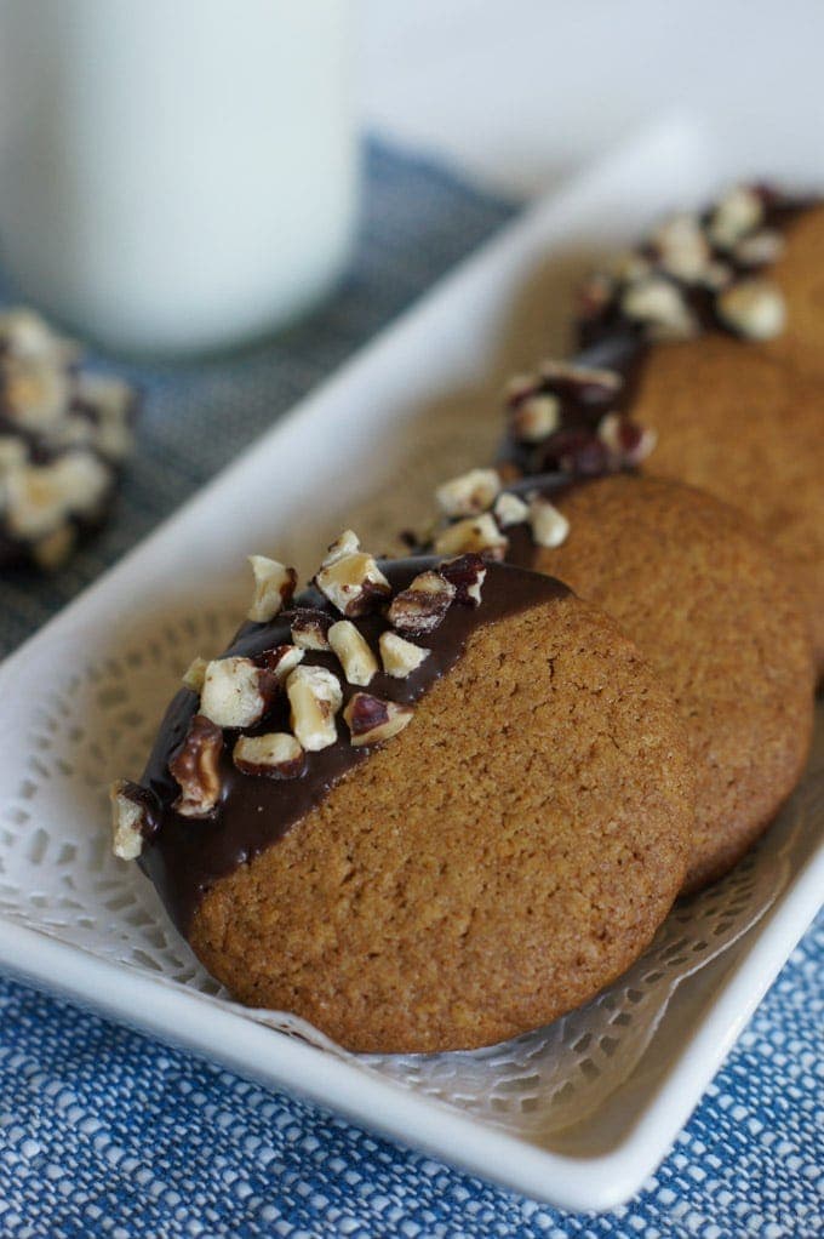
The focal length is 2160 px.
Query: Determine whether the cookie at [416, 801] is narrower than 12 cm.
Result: Yep
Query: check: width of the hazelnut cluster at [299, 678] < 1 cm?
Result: Nope
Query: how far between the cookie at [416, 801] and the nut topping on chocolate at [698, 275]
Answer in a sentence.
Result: I'd say 12.8 cm.
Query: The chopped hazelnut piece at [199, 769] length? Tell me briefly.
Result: Probably 1.1 cm.
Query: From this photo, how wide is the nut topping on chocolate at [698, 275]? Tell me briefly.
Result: Close to 2.1 cm.
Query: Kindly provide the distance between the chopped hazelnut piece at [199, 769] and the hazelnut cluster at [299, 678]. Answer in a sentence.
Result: That's roughly 1.5 cm.
